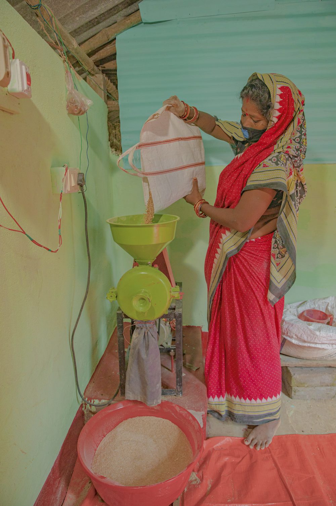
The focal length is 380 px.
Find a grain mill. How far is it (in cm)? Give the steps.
Location: (148, 293)
Edges: (140, 214), (157, 403)
Apparent span = sqrt((157 - 140)^2 + (403 - 214)^2) = 190 px
Physical span: about 70.9 cm
Distance = focal length * physical span / apparent span = 380 * 70.9 / 190 = 141.8 cm
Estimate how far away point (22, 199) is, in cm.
113.3
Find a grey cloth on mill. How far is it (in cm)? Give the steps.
Location: (144, 365)
Edges: (143, 402), (145, 322)
Apparent span = sqrt((145 - 143)^2 + (402 - 322)^2) = 80 px
Physical span: about 31.5 cm
Distance = focal length * physical span / apparent span = 380 * 31.5 / 80 = 149.6 cm
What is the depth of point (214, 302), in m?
1.679
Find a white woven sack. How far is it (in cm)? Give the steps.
Location: (168, 158)
Edges: (165, 105), (168, 206)
Apparent span = sqrt((168 - 165)^2 + (206 - 105)^2) = 101 px
Physical span: about 40.6 cm
Distance = focal length * physical span / apparent span = 380 * 40.6 / 101 = 152.8 cm
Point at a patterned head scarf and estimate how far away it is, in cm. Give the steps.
Location: (263, 173)
Edges: (209, 317), (286, 78)
Apparent span = sqrt((286 - 209)^2 + (317 - 78)^2) = 251 px
Physical span: about 96.5 cm
Distance = focal length * physical span / apparent span = 380 * 96.5 / 251 = 146.1 cm
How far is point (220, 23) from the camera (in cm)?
188.7
